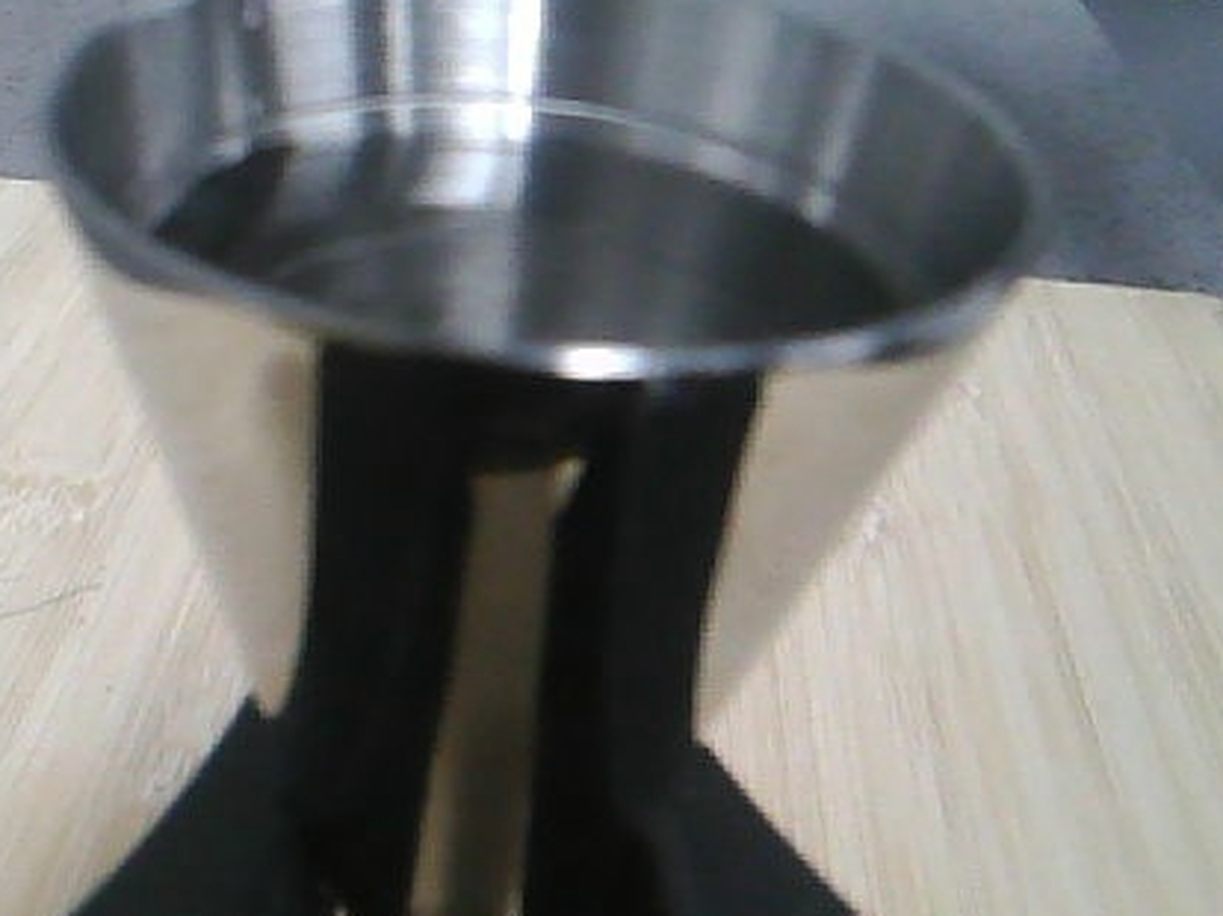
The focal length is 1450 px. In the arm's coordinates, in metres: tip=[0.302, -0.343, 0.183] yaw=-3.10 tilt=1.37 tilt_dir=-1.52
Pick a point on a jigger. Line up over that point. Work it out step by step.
Jigger: pixel (536, 276)
Spot straight below the gripper: (457, 747)
Error right in the image ≈ 0.004 m
Error up in the image ≈ -0.003 m
Image right, in the arm's axes = (cos(yaw), sin(yaw)) = (cos(-3.10), sin(-3.10)) = (-0.999, -0.042)
Image up, in the arm's axes = (-sin(yaw), cos(yaw)) = (0.042, -0.999)
Move = error right * image right + error up * image up = 0.004 * (-0.999, -0.042) + (-0.003) * (0.042, -0.999) = (-0.004, 0.003) m
Target = tip + move = (0.302, -0.343) + (-0.004, 0.003) = (0.298, -0.340) m
Distance to move = sqrt((-0.004)^2 + 0.003^2) = 0.005 m
Lined up to begin with (within 0.02 m)? 0.005 < 0.02, so yes
